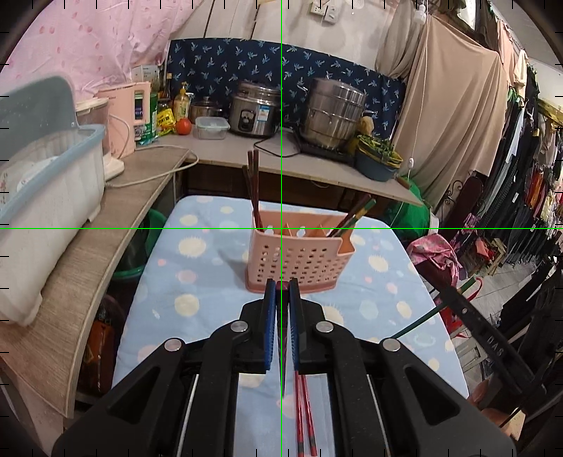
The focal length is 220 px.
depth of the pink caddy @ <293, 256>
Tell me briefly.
34.1 cm, roughly.
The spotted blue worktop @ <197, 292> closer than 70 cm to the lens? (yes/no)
Yes
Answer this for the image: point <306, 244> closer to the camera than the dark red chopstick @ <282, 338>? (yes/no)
No
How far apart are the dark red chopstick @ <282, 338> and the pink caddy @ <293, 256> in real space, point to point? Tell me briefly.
roughly 22.4 cm
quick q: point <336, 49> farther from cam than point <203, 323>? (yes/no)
Yes
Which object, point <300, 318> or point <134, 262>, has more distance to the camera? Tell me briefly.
Point <134, 262> sits farther back.
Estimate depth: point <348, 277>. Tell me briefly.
Around 46.4 cm.
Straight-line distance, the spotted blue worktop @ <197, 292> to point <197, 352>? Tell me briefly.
Somewhere around 32.7 cm.
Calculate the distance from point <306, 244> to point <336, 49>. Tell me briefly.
approx 134.0 cm
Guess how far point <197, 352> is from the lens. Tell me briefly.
Approximately 6.6 cm.
